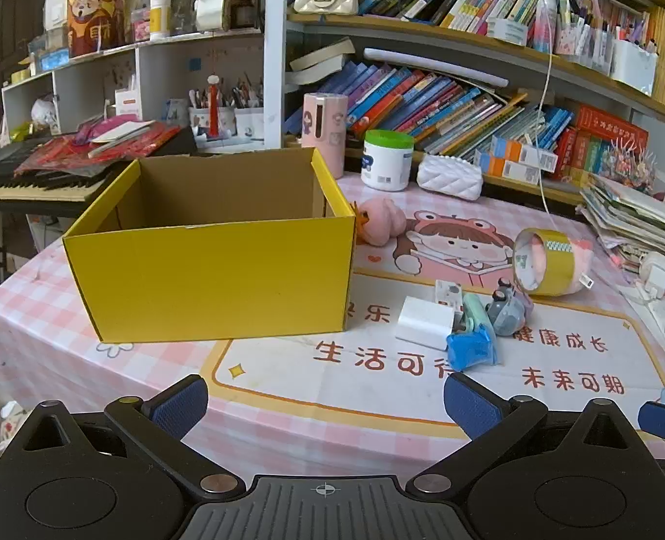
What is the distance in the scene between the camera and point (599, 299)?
1.380ft

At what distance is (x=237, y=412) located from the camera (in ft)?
0.852

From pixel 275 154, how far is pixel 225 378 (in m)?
0.291

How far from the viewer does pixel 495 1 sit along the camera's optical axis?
0.555 m

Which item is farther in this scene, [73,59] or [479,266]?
[73,59]

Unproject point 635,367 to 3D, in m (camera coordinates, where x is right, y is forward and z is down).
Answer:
(0.365, 0.311, 0.110)

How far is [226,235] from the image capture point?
10.45 inches

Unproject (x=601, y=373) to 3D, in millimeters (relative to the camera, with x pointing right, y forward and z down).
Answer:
(295, 305, 108)

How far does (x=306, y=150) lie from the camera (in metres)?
0.453

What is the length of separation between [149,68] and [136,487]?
1071mm

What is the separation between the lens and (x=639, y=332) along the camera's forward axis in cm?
36.3

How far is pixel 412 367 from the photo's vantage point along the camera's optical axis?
0.311 metres

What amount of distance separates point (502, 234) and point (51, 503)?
62.6 cm

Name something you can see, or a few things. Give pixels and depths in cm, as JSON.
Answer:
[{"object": "open yellow cardboard box", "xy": [209, 275], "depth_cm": 28.1}, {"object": "keyboard", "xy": [24, 182], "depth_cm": 65.4}]

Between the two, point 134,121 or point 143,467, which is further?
point 134,121

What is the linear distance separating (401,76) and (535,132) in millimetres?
324

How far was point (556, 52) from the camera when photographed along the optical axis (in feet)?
1.833

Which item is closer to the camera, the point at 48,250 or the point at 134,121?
the point at 48,250
